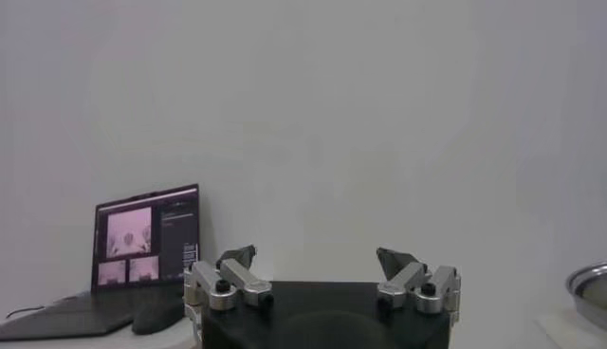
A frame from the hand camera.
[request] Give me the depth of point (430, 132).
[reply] 66.5 centimeters.
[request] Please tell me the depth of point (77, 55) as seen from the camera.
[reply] 101.5 centimeters.
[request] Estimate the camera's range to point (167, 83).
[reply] 89.6 centimeters.
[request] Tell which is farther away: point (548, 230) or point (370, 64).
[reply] Point (370, 64).
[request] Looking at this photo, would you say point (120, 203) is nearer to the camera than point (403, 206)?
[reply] Nope.
